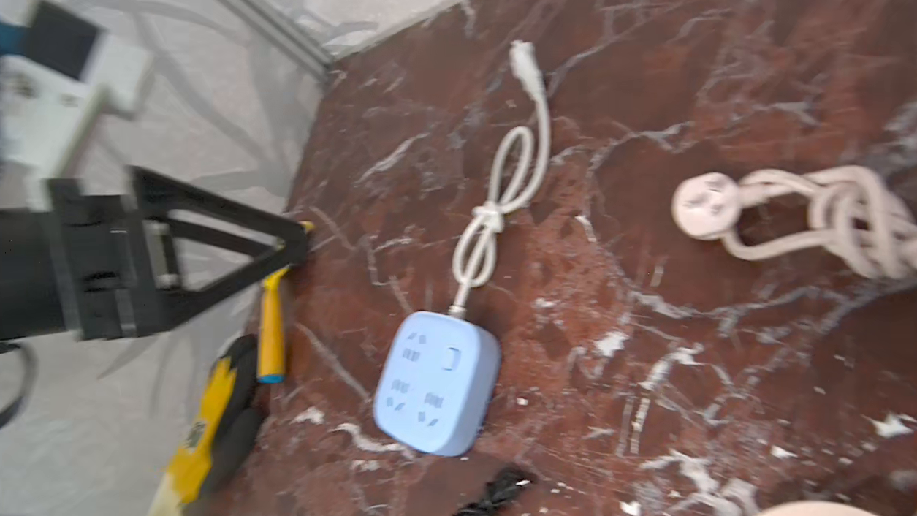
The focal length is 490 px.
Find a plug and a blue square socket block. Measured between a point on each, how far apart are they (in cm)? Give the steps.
Plug: at (708, 205), depth ≈ 29.3 cm
Blue square socket block: at (445, 354), depth ≈ 38.2 cm
Gap across the image ≈ 19.1 cm
Depth gap = 38.2 - 29.3 = 8.9 cm
Total distance = sqrt(gap across the image^2 + depth gap^2) = sqrt(19.1^2 + 8.9^2) = 21.1 cm
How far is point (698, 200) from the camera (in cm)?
29.6
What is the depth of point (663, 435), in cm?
29.8
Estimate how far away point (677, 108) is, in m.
0.359
